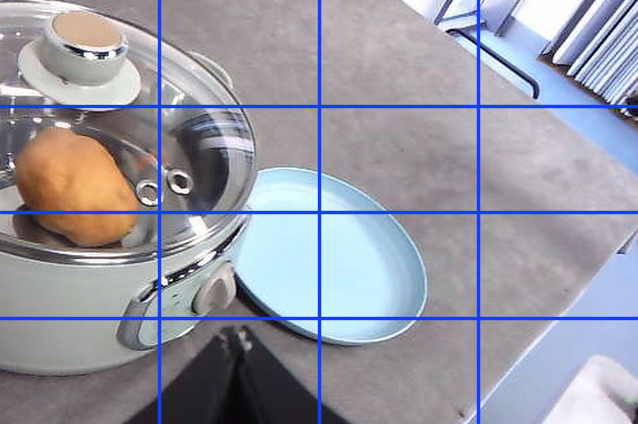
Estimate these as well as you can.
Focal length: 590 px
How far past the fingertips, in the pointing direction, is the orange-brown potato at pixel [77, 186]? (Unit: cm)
25.6cm ahead.
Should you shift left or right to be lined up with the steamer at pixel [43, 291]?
The answer is left.
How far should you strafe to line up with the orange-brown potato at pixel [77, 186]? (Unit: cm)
Probably 10.2cm to the left.
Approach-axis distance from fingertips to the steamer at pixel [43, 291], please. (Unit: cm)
About 16.5cm along the axis.
